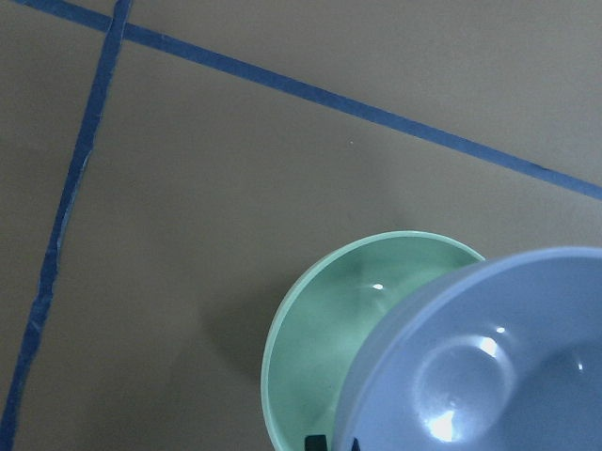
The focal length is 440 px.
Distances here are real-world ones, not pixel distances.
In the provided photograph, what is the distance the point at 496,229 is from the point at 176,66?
23.9 cm

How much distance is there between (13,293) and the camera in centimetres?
24.6

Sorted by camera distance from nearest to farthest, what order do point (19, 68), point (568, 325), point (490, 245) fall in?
point (568, 325) → point (19, 68) → point (490, 245)

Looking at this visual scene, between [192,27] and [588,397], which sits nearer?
[588,397]

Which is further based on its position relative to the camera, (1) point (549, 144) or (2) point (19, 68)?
(1) point (549, 144)

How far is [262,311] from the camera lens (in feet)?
0.91

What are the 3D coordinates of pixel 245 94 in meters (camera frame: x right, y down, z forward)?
(-0.034, -0.082, 0.268)

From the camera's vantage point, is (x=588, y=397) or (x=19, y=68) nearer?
(x=588, y=397)

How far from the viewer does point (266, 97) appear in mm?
271

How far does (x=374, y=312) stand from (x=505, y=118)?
16.6 cm

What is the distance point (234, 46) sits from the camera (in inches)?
10.43

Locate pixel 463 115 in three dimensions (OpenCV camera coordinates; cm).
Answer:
(11.1, -7.7, 30.0)

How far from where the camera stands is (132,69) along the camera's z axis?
25.4cm

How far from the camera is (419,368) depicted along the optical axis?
0.658 ft

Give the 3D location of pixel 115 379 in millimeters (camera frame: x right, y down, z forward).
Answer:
(-110, 90, 259)

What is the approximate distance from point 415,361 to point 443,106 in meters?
0.18

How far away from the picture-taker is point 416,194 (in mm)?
295

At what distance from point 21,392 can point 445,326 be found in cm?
23.6

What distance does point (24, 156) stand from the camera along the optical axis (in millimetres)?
244

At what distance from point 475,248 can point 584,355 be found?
11.9 cm

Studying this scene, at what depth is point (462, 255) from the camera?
24.4 centimetres

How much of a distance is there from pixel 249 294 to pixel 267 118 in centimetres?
11.0

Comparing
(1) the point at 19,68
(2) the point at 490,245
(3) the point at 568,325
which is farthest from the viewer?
(2) the point at 490,245
